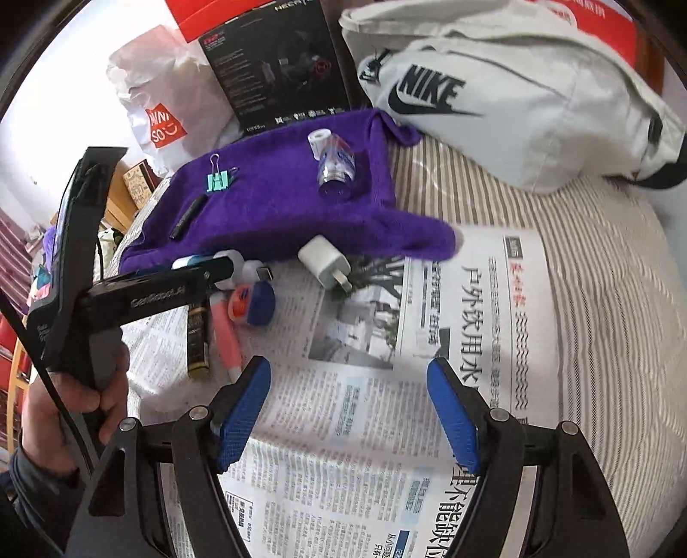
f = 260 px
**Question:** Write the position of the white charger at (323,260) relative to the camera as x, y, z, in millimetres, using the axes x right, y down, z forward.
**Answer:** (-19, -23, 188)

